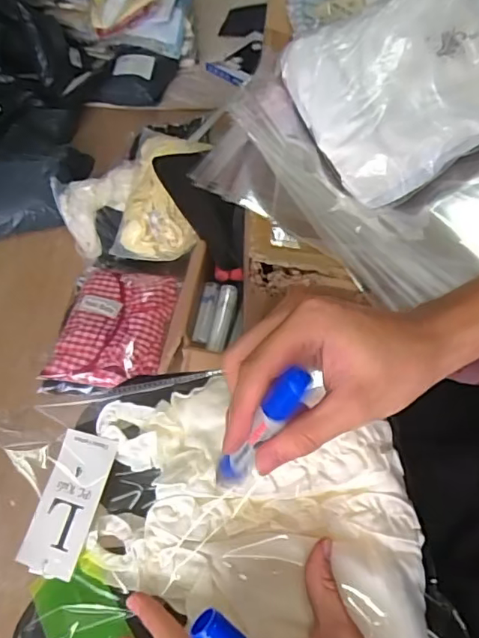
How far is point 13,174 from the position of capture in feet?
4.216

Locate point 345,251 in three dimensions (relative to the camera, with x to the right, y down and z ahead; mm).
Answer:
(108, -69, 563)

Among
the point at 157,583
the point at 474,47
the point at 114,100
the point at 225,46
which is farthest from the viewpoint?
the point at 225,46

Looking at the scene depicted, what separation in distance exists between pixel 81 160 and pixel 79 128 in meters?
0.118

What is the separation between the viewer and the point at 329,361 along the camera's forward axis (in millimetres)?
290

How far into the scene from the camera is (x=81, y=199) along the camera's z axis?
49.28 inches

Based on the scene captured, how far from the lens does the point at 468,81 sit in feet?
2.031

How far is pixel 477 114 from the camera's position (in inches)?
23.36

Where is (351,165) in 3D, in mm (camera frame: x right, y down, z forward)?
(124, -170, 614)

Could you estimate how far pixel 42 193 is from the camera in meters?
1.304

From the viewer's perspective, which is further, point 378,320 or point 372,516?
point 372,516

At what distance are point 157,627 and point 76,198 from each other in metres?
1.108

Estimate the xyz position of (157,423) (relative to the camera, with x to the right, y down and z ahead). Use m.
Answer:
(-0.062, 0.079, 0.395)

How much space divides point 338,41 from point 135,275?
2.079 feet

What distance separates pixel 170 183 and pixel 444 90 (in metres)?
0.520

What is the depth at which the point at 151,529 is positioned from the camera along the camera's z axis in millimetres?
353

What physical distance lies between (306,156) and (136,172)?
0.682 meters

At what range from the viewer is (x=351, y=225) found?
58.6 cm

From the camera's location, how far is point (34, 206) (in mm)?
1298

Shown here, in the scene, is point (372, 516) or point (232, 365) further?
point (372, 516)

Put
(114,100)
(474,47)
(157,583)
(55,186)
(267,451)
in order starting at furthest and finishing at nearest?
(114,100) > (55,186) > (474,47) > (157,583) > (267,451)

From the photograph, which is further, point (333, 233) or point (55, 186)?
point (55, 186)

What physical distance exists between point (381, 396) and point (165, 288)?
882 mm
